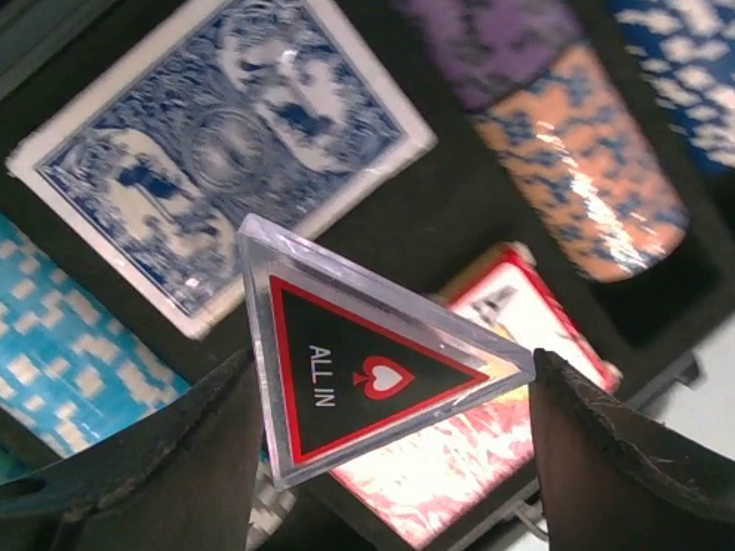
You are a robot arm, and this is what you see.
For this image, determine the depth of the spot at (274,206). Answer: Estimated at 177 millimetres.
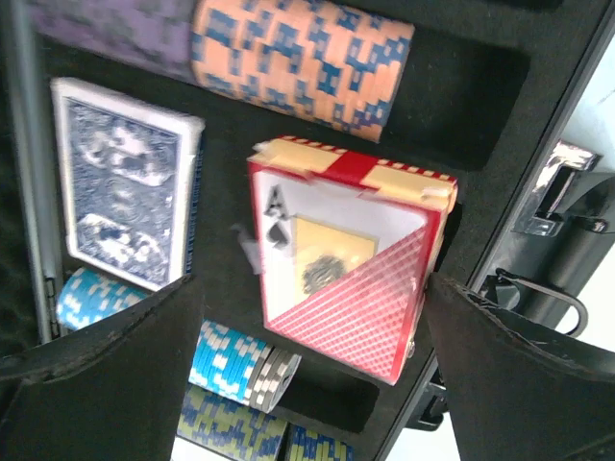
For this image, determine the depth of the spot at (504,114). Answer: Estimated at 137 millimetres.
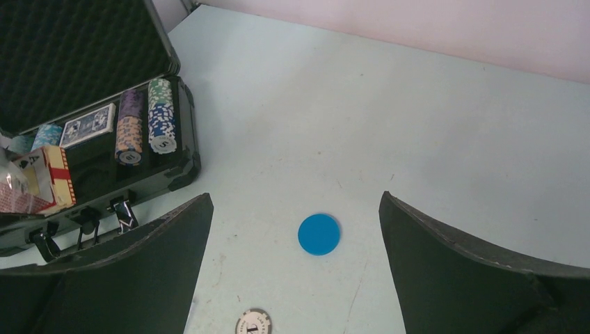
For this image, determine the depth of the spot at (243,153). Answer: Estimated at 454 millimetres.
